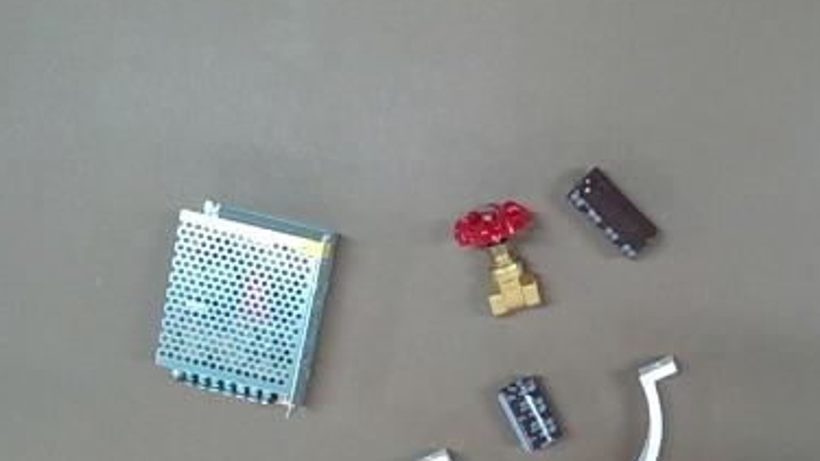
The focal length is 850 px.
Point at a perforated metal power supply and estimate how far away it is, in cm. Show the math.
Pixel: (246, 291)
Endpoints: (224, 391), (261, 216)
Apparent size = sqrt((261 - 224)^2 + (391 - 216)^2) = 179 px
True size: about 12.5 cm
Depth = focal length * true size / apparent size = 850 * 12.5 / 179 = 59.4 cm
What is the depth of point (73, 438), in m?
0.630
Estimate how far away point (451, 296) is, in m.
0.604
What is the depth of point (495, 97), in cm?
58.2
